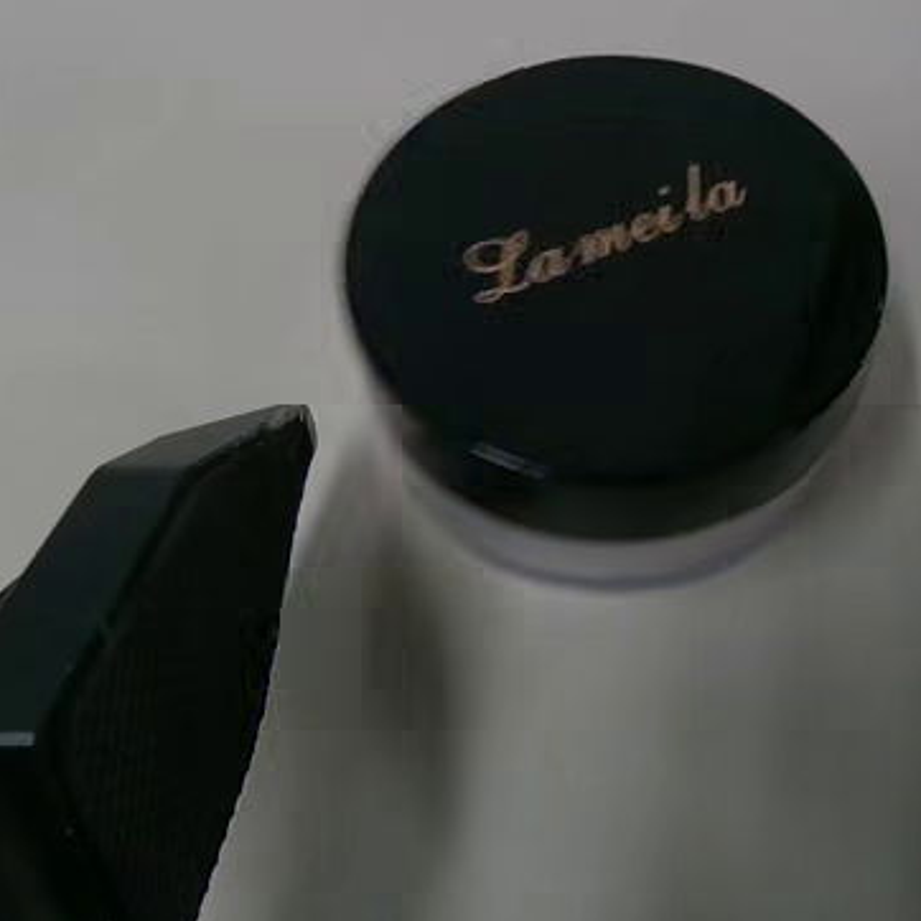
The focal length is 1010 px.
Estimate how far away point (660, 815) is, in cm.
9.6
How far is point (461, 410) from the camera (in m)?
0.088
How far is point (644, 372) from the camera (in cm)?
8.9
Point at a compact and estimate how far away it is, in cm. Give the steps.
Position in the image: (619, 260)
Edges: (391, 411), (873, 204)
Apparent size = √((873 - 391)² + (411 - 204)²) = 525 px
Actual size ≈ 4.9 cm
Depth = focal length · actual size / apparent size = 1010 · 4.9 / 525 = 9.4 cm
